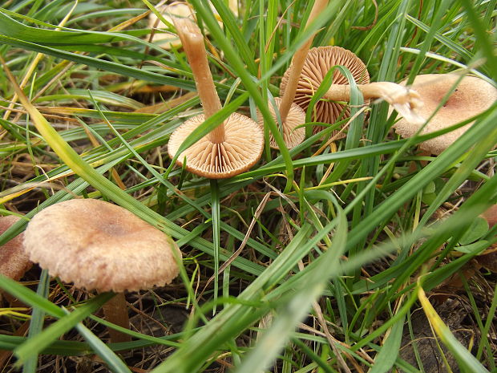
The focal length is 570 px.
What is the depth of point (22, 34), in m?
0.149
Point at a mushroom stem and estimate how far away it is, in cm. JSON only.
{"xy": [201, 71], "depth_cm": 13.9}
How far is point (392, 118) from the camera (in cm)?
15.0
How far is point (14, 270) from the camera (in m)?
0.133
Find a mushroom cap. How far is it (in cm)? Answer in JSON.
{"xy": [99, 247], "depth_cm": 11.7}
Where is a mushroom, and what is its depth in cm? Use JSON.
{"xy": [227, 135], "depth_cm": 15.7}
